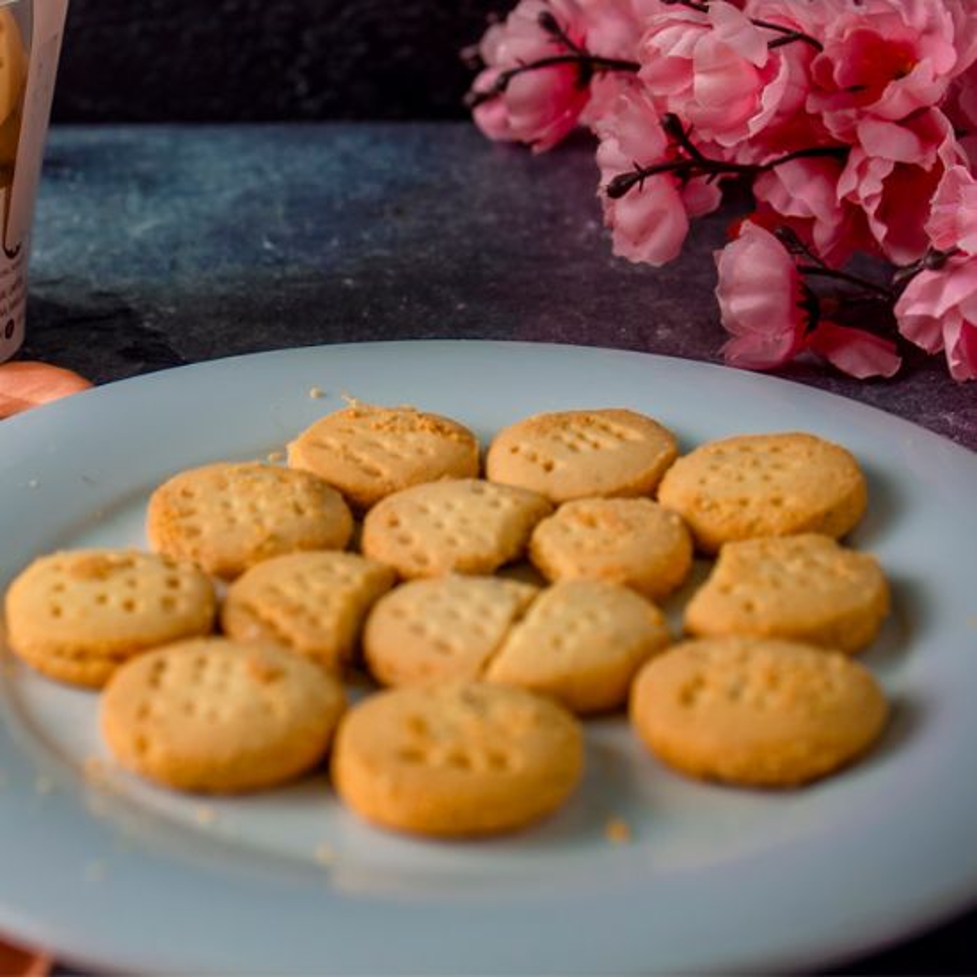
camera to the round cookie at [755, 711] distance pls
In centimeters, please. Approximately 50.1 centimeters
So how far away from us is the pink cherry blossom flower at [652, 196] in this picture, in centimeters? Approximately 69.2 centimeters
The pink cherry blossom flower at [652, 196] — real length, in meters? Approximately 0.047 meters
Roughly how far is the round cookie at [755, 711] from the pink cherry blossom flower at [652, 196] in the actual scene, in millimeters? Approximately 228 millimeters
